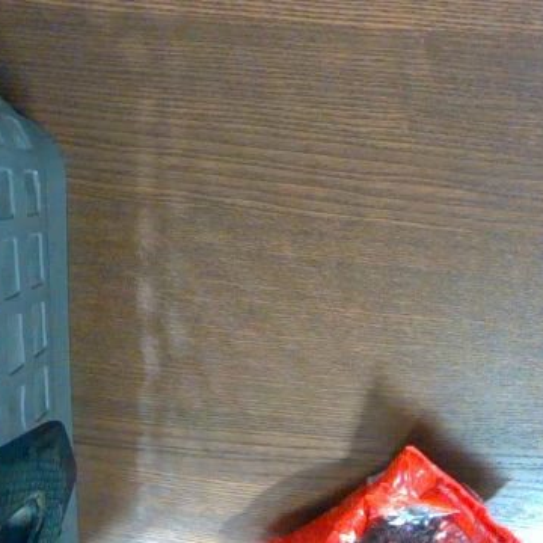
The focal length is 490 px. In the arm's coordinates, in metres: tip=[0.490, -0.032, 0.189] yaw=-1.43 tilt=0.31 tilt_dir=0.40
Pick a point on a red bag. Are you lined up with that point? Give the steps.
Red bag: pixel (411, 504)
Spot straight below the gripper: (342, 278)
Error right in the picture: about 0.042 m
Error up in the picture: about -0.124 m
Picture right, in the arm's axes = (cos(yaw), sin(yaw)) = (cos(-1.43), sin(-1.43)) = (0.140, -0.990)
Picture up, in the arm's axes = (-sin(yaw), cos(yaw)) = (0.990, 0.140)
Move = error right * picture right + error up * picture up = 0.042 * (0.140, -0.990) + (-0.124) * (0.990, 0.140) = (-0.117, -0.059) m
Target = tip + move = (0.490, -0.032) + (-0.117, -0.059) = (0.373, -0.091) m
Length of the move = sqrt((-0.117)^2 + (-0.059)^2) = 0.131 m
Lined up (within 0.02 m)? 0.131 >= 0.02, so no
